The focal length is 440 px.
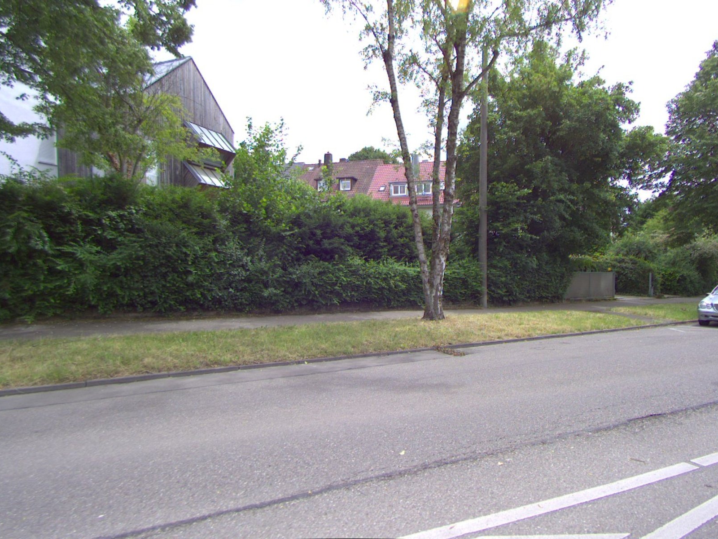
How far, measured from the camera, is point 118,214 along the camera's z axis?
404 inches

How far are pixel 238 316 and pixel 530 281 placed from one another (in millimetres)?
12164

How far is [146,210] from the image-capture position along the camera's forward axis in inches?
422

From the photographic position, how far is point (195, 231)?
1121 cm

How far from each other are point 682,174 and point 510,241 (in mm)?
9377

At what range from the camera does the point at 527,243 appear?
17585 millimetres

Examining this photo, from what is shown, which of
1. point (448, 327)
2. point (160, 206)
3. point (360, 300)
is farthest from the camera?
point (360, 300)

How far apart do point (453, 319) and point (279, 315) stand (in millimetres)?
4472

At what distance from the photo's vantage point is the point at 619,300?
18.0 m

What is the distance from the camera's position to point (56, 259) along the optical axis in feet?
31.7

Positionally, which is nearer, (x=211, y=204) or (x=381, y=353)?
(x=381, y=353)

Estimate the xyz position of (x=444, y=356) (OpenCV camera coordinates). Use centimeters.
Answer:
(158, 154, 812)

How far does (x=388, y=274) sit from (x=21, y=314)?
9365mm

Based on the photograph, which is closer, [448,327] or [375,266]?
[448,327]

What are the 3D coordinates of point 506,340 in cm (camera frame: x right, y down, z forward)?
(331, 152, 994)

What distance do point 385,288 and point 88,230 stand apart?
827 cm

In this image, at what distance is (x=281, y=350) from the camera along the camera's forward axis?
7684mm

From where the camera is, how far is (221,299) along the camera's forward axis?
11.4m

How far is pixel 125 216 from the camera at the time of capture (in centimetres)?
1036

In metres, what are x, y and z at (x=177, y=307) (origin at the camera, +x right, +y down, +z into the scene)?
(-4.46, 0.90, 10.79)

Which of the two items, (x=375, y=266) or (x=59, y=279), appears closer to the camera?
(x=59, y=279)

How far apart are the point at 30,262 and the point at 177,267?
2.92 m

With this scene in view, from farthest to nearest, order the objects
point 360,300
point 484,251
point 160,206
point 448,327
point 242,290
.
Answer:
point 484,251 > point 360,300 > point 242,290 > point 160,206 > point 448,327
